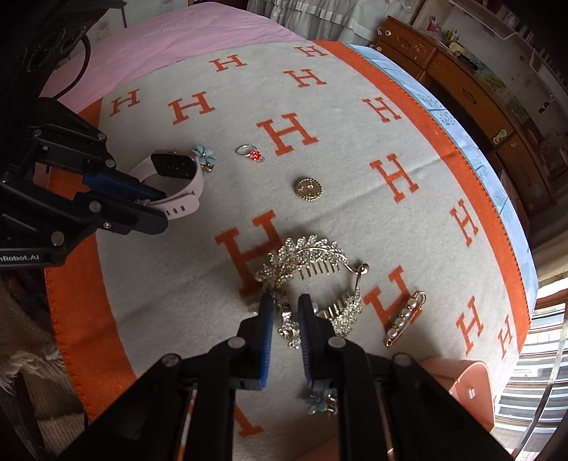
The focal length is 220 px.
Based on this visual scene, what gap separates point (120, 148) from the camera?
15.4 cm

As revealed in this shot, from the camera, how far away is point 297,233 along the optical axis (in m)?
0.151

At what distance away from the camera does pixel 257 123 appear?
0.590 feet

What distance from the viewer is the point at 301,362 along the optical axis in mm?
125

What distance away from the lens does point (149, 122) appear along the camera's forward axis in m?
0.168

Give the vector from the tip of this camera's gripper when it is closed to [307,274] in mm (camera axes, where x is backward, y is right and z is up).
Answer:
(-13, 14, 17)

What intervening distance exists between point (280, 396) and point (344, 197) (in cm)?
15.4

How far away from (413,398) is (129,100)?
358 millimetres

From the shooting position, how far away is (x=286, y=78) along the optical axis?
0.700 feet

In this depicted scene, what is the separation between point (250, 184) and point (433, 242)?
0.170m

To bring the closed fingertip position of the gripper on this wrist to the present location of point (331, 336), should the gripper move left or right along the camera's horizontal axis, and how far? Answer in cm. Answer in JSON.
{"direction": "right", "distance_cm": 1.8}

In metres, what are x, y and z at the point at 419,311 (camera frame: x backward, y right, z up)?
(-0.146, 0.109, -0.055)

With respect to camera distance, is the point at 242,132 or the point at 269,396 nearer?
the point at 269,396

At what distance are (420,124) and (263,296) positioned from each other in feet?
1.005

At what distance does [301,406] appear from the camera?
0.115m

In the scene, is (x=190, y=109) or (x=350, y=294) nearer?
(x=350, y=294)

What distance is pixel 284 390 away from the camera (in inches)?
4.64

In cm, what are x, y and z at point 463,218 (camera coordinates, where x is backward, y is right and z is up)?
(-18.7, 20.7, 3.0)

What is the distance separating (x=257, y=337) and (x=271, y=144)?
0.154 m

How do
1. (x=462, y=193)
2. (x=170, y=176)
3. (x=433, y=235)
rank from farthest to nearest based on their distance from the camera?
1. (x=462, y=193)
2. (x=433, y=235)
3. (x=170, y=176)

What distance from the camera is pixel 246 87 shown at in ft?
0.649

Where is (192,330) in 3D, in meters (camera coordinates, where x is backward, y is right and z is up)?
(-0.122, -0.059, -0.055)

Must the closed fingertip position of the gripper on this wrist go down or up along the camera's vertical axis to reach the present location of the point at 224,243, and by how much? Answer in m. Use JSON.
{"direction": "up", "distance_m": 0.037}

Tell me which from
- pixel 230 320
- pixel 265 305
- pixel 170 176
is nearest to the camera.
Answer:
pixel 265 305

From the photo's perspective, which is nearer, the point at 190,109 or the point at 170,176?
the point at 170,176

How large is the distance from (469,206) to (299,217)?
0.225 meters

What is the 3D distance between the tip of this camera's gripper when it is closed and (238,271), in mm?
37
